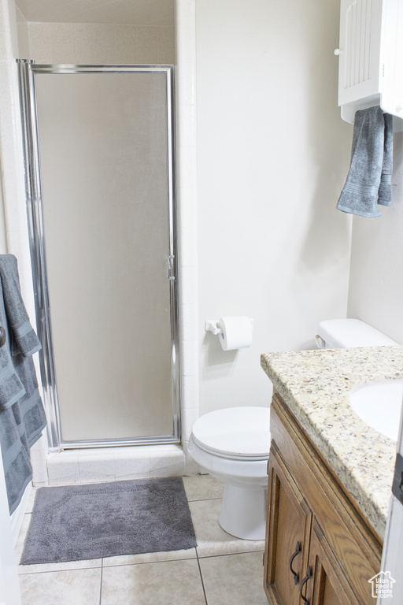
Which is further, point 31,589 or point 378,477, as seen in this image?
point 31,589

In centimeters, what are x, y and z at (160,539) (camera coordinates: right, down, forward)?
(-16, 93, 194)

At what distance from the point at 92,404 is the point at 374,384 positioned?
1569mm

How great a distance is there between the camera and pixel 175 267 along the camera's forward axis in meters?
2.29

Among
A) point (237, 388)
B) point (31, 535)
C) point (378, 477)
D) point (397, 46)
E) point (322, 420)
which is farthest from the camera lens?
point (237, 388)

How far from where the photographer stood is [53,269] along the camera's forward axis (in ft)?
7.45

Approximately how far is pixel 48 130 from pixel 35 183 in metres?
0.24

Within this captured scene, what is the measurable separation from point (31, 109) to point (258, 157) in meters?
1.00

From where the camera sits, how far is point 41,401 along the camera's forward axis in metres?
2.12

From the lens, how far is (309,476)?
108 cm

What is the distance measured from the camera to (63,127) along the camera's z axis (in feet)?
7.17

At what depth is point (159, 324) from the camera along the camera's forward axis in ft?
7.78

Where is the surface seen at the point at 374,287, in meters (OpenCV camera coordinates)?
(0.72, -0.06, 2.06)

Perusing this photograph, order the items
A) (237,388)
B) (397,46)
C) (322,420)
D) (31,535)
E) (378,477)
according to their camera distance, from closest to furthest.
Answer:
(378,477) < (322,420) < (397,46) < (31,535) < (237,388)

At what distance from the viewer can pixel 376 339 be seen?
1860mm

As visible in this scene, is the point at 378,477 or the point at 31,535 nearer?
the point at 378,477

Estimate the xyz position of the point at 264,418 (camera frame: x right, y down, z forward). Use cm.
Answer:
(25, 47, 200)

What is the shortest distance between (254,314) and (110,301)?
0.69 m

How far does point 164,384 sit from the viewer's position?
2.43 metres

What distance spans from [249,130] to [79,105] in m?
0.76

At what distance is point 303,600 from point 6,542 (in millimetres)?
750

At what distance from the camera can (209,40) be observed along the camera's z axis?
2020 millimetres

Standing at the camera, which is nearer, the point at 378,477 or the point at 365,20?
the point at 378,477
